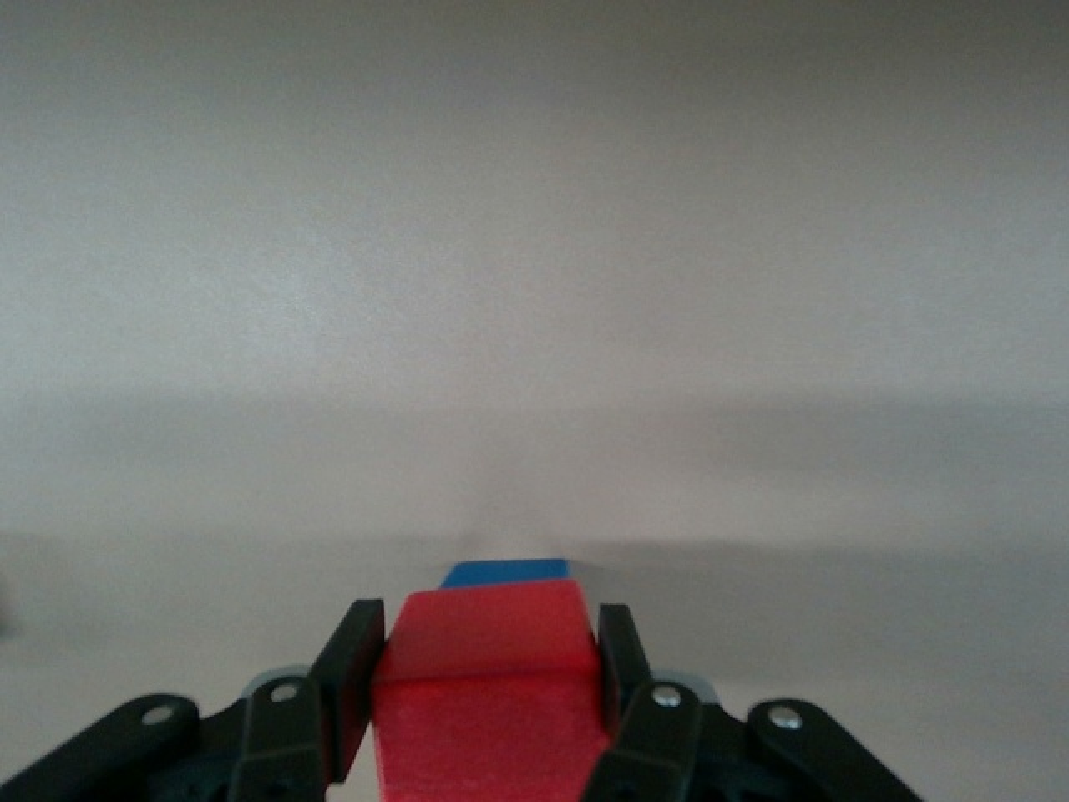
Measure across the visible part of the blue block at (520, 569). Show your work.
True span ≈ 4.8 cm
Edge pixels: (449, 576), (567, 566)
Apparent span = sqrt((567 - 449)^2 + (576 - 566)^2) = 118 px
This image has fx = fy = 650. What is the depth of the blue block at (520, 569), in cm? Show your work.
Distance = focal length * true span / apparent span = 650 * 4.8 / 118 = 26.4 cm
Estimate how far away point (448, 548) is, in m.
0.276
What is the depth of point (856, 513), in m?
0.256
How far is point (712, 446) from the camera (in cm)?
26.0
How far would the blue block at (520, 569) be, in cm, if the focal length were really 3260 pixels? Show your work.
Distance = focal length * true span / apparent span = 3260 * 4.8 / 118 = 132.6 cm
